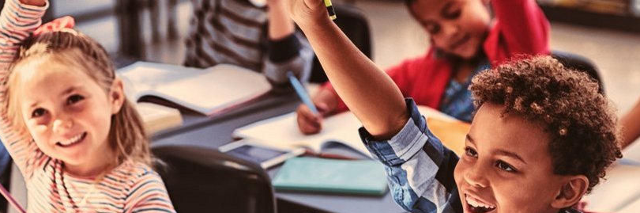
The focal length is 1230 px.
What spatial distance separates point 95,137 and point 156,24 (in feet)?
13.2

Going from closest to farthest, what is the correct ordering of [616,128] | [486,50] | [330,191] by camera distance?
[616,128] → [330,191] → [486,50]

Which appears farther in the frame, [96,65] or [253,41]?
[253,41]

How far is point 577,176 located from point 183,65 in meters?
1.80

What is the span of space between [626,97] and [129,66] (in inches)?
94.1

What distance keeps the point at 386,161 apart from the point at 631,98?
335 cm

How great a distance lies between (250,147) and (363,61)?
114 centimetres

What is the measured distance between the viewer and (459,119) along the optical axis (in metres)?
2.61

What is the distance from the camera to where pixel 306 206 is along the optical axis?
7.11 feet

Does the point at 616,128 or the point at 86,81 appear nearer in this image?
the point at 616,128

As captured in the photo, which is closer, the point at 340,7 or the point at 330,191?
the point at 330,191

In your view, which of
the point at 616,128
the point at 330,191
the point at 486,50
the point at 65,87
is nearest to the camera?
the point at 616,128

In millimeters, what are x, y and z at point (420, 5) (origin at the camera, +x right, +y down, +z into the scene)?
(215, -214, 2613)

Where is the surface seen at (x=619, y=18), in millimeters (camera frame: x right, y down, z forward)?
(1363, -399, 5519)

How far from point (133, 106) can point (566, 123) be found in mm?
781

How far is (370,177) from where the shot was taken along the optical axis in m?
2.24

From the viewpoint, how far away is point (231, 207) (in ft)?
6.72

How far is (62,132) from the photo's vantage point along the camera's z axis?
172cm

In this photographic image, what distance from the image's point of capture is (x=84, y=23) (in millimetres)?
5627

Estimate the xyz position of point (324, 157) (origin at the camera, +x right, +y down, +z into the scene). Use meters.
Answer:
(0.01, 0.10, 2.40)

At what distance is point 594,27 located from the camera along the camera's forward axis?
564 centimetres

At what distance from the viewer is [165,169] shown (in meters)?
2.09

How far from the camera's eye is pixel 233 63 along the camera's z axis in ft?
9.99
